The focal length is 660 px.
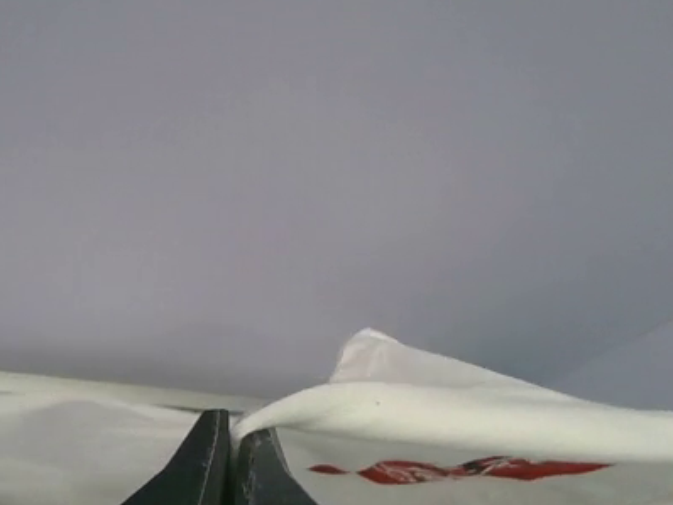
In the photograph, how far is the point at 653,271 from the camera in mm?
745

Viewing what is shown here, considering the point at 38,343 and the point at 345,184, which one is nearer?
the point at 345,184

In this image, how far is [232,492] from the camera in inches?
3.90

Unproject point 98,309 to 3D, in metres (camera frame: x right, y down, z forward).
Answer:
(-0.191, 0.046, 0.514)

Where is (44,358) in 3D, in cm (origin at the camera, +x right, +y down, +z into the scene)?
(-25.6, 9.3, 55.2)

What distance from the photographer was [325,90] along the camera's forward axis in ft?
1.297

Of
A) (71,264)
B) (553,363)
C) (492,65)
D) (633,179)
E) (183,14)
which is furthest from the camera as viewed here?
(553,363)

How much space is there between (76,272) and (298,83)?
21.7cm

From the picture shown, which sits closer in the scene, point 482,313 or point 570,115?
point 570,115

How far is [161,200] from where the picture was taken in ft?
1.415

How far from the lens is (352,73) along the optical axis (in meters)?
0.390

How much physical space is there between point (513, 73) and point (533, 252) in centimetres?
24.4

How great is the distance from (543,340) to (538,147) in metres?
0.399

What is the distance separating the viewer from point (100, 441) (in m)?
0.550

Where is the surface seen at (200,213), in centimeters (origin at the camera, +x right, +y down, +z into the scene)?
(-9.5, -2.7, 45.4)

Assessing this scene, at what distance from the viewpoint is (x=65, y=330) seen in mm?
524

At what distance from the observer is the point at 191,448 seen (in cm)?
11.1

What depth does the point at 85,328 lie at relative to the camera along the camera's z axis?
52.9 centimetres

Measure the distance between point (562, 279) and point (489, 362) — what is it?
0.622ft

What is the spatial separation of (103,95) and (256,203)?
0.458 feet

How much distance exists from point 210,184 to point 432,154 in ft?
0.507

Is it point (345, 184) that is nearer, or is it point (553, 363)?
point (345, 184)

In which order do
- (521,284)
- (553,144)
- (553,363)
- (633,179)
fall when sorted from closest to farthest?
1. (553,144)
2. (633,179)
3. (521,284)
4. (553,363)
